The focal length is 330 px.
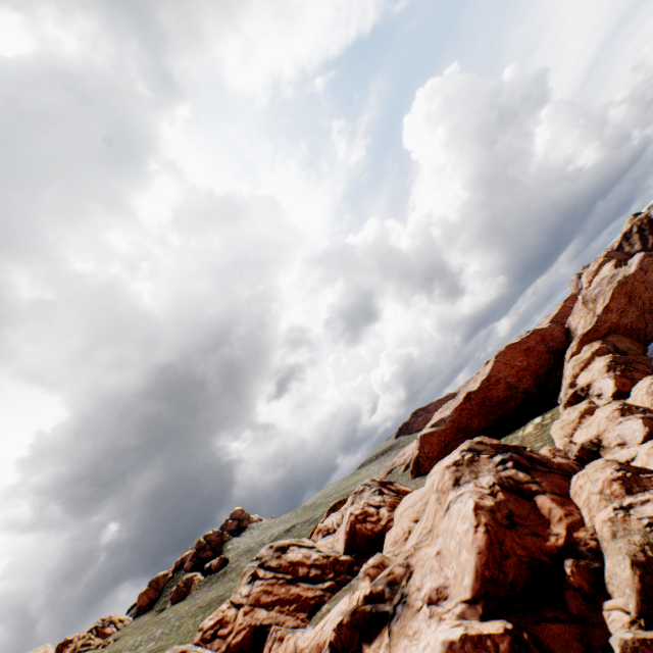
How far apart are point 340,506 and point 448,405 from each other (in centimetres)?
2904

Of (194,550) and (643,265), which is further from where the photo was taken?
(194,550)

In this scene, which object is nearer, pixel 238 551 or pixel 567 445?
pixel 567 445

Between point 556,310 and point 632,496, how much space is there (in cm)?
7321

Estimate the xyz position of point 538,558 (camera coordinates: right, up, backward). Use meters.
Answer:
(10.53, -11.54, -16.23)

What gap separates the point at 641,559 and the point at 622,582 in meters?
1.17

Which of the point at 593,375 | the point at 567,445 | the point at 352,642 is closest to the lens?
the point at 352,642

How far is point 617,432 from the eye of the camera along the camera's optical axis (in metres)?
24.8

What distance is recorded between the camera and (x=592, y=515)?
17.1 m

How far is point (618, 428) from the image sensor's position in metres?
25.0

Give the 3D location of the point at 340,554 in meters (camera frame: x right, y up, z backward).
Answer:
(1.52, -25.12, -35.97)

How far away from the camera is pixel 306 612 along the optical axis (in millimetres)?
30547

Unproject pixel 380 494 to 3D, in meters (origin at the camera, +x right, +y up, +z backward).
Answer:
(7.13, -22.33, -43.44)

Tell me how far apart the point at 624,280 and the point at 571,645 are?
45.1m

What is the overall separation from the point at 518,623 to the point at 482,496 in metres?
6.18

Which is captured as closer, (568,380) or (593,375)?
(593,375)

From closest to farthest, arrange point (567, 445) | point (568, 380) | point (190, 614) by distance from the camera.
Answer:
point (567, 445) < point (568, 380) < point (190, 614)

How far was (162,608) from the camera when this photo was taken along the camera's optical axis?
65.3m

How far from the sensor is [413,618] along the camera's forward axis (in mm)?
19031

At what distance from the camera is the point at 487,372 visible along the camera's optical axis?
56.5 metres

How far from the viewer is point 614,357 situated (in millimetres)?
35500

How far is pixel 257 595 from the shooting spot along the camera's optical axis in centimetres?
3238

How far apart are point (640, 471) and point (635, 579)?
7500mm
